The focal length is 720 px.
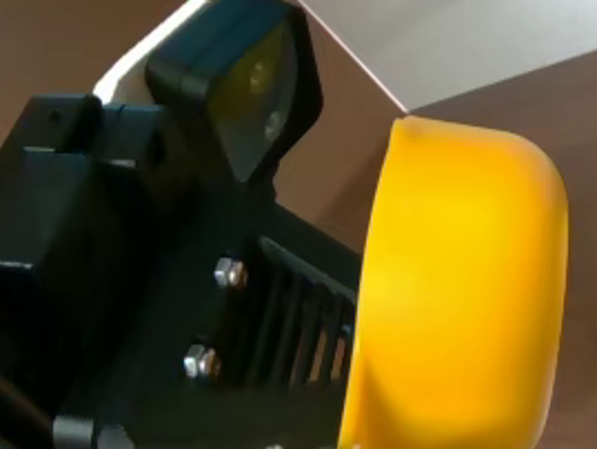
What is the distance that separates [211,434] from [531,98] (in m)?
0.688

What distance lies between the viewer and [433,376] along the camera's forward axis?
103 mm

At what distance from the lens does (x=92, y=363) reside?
0.146 m

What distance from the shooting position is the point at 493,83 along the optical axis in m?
0.876

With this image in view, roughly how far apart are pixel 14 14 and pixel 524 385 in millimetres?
941

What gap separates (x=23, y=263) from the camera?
132 mm

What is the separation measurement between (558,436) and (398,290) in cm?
31.5

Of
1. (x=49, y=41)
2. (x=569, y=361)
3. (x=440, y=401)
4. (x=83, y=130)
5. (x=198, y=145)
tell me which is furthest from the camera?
(x=49, y=41)

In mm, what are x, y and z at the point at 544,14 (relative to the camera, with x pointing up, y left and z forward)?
(217, -255, 725)

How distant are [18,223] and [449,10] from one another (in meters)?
0.770

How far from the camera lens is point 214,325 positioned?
148mm

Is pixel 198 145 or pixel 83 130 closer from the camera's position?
pixel 83 130

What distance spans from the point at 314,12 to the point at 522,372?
3.292 ft

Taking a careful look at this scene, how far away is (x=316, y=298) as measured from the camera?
162mm

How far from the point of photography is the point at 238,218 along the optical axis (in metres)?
0.162

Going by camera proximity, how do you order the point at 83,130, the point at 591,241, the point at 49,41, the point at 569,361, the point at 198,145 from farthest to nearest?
the point at 49,41, the point at 591,241, the point at 569,361, the point at 198,145, the point at 83,130

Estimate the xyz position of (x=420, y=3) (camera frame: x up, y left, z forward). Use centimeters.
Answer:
(26.5, -14.8, 85.5)

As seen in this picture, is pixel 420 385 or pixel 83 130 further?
pixel 83 130

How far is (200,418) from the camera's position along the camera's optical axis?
0.138 m

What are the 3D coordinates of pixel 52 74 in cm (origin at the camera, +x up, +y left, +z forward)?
(18.7, 30.5, 93.0)

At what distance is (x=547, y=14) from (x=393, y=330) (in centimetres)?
70.4

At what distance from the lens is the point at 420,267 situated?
104mm

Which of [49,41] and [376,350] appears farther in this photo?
[49,41]
